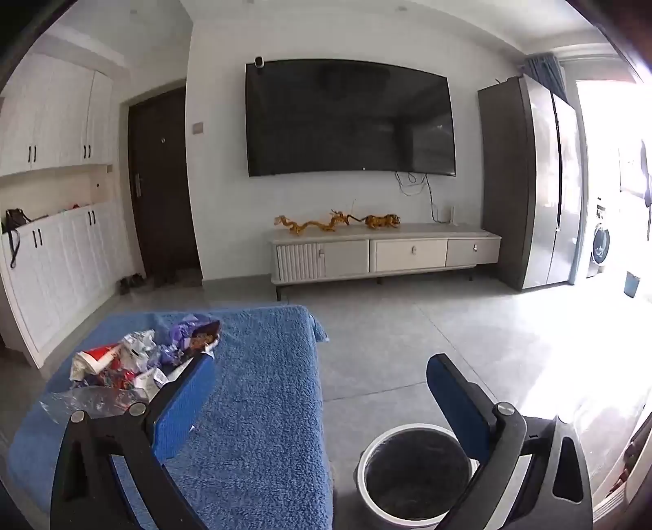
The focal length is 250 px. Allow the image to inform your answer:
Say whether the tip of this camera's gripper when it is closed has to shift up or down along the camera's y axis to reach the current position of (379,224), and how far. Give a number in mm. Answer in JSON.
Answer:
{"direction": "up", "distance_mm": 455}

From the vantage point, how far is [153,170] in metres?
1.96

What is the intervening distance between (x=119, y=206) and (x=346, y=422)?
271.8 centimetres

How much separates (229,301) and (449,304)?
152.0 cm

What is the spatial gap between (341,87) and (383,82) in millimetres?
323

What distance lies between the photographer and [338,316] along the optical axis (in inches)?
57.40

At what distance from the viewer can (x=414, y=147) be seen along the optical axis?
5.182 ft

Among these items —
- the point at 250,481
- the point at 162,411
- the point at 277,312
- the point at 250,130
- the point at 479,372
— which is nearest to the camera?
the point at 162,411

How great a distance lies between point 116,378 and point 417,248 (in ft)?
5.70

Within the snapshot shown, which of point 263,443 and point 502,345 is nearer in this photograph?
point 263,443

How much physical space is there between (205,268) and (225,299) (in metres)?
0.35

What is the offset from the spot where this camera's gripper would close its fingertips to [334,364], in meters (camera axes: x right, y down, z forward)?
(0.055, 0.324, 0.958)

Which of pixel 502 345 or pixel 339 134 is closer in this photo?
pixel 502 345

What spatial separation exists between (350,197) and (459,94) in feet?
4.67

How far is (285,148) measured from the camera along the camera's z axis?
4.902 ft

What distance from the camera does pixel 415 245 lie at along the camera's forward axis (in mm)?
1636

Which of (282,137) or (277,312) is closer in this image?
(277,312)

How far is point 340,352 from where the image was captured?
3.811 ft

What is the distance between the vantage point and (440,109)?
144.7cm

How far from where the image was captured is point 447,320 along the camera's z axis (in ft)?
4.39

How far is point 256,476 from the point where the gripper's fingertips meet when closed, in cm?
21.8

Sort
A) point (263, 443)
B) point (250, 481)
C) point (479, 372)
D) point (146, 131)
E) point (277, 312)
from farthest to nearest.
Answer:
1. point (146, 131)
2. point (479, 372)
3. point (277, 312)
4. point (263, 443)
5. point (250, 481)

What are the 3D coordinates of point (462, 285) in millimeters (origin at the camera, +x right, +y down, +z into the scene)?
(1097, 13, 1742)

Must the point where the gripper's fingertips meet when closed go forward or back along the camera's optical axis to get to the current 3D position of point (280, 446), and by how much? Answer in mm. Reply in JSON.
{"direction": "forward", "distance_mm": 132}

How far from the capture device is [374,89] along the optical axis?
4.501 ft

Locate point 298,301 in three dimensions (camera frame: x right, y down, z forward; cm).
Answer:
(-15.9, 11.3, 164.3)

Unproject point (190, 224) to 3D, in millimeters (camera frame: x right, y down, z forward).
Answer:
(-1316, -594, 2211)
